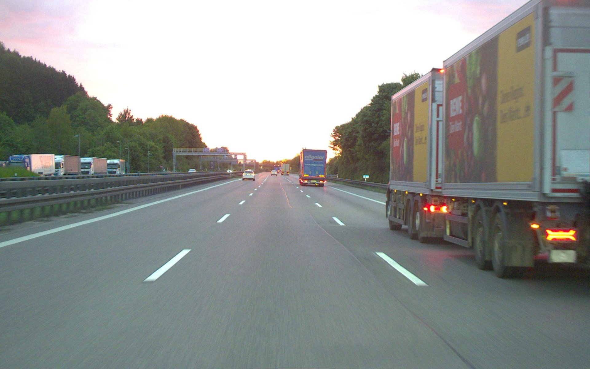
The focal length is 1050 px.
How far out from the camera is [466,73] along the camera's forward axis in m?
18.8

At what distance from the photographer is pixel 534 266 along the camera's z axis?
45.8 feet

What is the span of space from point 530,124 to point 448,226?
7.39 m

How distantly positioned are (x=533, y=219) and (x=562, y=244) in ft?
2.66

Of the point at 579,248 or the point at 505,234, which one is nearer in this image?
the point at 579,248

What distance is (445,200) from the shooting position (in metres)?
21.2

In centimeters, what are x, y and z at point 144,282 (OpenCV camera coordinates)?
(-212, 144, 1501)

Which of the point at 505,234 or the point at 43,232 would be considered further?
the point at 43,232

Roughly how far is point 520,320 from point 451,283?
3883 millimetres

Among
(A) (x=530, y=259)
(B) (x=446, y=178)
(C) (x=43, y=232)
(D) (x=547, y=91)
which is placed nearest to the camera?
(D) (x=547, y=91)

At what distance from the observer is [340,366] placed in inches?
341

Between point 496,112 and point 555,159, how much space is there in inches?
140

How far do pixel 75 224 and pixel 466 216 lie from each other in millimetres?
14343

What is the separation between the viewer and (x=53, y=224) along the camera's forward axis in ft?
97.8

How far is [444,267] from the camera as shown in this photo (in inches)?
723

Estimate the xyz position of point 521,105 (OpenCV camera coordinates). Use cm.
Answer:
(309, -101, 1424)

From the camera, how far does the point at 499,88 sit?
1588 centimetres

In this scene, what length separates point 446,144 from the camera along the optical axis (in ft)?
68.6

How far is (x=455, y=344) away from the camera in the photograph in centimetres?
976

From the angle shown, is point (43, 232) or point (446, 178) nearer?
point (446, 178)

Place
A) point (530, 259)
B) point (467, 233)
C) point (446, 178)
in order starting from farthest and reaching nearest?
point (446, 178) → point (467, 233) → point (530, 259)

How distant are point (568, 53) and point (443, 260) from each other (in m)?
8.60

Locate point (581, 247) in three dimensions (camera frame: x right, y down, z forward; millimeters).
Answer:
(3838, 880, 13993)
